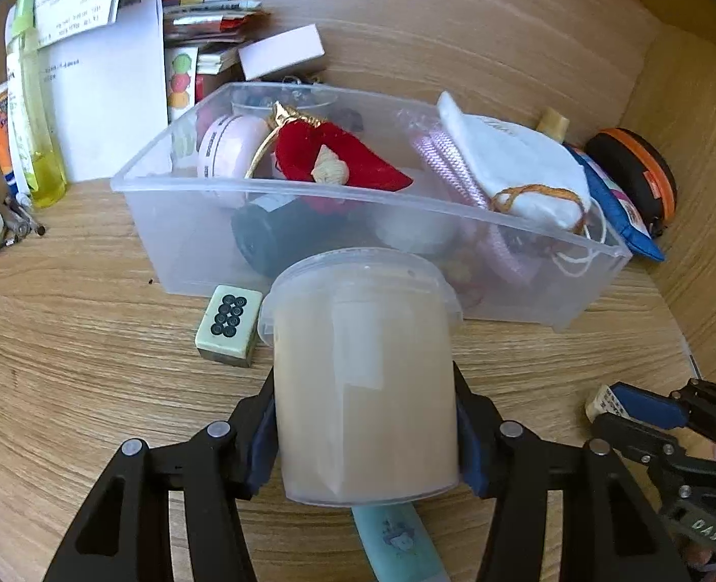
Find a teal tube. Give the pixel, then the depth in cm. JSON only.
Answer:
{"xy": [401, 551], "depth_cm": 8.2}

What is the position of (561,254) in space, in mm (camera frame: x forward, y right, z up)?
(129, 99, 18)

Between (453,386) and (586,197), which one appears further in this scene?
(586,197)

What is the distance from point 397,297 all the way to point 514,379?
11.6cm

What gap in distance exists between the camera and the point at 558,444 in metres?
0.067

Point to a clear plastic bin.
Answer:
(189, 245)

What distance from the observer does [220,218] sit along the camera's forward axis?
0.368 ft

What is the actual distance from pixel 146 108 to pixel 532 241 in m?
0.284

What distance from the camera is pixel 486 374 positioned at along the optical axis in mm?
155

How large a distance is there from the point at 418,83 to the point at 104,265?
349 mm

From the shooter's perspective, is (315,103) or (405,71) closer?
(315,103)

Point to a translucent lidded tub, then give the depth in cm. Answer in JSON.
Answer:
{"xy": [363, 376], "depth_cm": 7.4}

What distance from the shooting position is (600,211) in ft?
0.476

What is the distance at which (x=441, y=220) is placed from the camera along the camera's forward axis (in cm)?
11.4

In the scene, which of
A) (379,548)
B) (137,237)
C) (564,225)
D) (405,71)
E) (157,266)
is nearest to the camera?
(379,548)

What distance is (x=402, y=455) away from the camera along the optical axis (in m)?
0.067

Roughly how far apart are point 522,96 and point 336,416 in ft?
1.366

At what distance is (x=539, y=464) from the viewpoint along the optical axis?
59 millimetres

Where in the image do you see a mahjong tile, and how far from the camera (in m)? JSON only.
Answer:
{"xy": [229, 323], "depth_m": 0.130}

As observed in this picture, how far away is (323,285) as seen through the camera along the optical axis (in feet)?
0.270

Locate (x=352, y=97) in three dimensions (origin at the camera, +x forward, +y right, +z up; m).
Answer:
(0.210, -0.005, 0.150)
